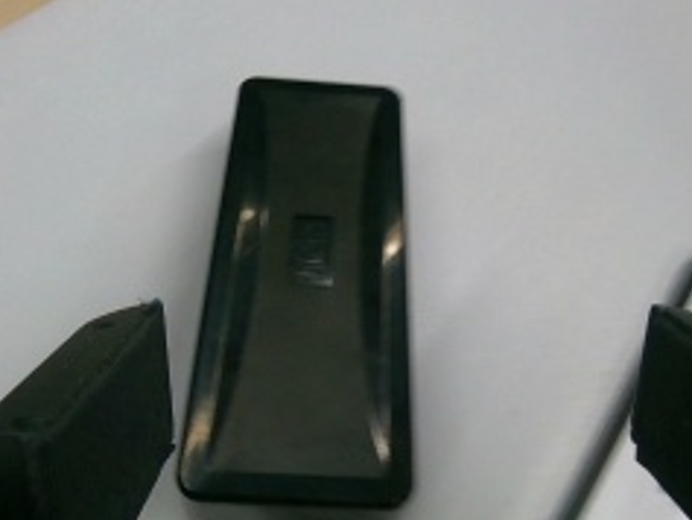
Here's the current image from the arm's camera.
- Set the gripper width for the black eraser: how wide is it?
A. 1.9 in
B. 5.4 in
C. 3.2 in
D. 9.2 in
- A
